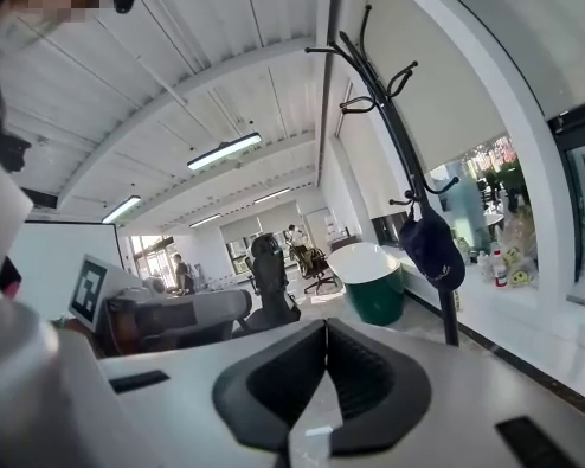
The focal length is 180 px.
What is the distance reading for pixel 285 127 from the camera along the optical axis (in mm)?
2848

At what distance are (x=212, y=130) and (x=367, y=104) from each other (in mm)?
2134

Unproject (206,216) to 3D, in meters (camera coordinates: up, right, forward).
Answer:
(0.422, -2.086, 4.244)

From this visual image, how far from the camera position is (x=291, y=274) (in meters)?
3.651

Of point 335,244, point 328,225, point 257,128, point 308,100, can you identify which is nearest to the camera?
point 308,100

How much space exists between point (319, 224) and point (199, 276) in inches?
125.30

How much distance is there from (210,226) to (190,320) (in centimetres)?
453.4

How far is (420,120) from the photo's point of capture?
885 mm

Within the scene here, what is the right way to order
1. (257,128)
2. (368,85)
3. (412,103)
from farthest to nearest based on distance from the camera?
(257,128) > (412,103) > (368,85)

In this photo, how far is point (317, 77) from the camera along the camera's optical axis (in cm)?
170.6

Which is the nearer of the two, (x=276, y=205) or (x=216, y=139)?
(x=216, y=139)

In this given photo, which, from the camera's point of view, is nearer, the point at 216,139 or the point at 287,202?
the point at 216,139

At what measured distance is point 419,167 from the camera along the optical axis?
43.8cm

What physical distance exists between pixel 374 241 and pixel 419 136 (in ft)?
6.714

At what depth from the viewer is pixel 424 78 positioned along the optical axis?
2.245ft

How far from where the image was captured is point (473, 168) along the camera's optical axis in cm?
84.5

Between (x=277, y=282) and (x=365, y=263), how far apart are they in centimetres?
106.5

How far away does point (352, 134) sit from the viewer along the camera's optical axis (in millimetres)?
2258

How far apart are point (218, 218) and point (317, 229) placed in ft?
7.783

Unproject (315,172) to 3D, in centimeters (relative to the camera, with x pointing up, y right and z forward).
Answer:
(146.1, 52.1, 408.1)

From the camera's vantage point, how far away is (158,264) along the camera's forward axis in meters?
4.037

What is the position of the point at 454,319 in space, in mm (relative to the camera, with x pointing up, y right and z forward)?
(-295, 529, 418)

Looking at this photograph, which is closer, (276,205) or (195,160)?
(195,160)
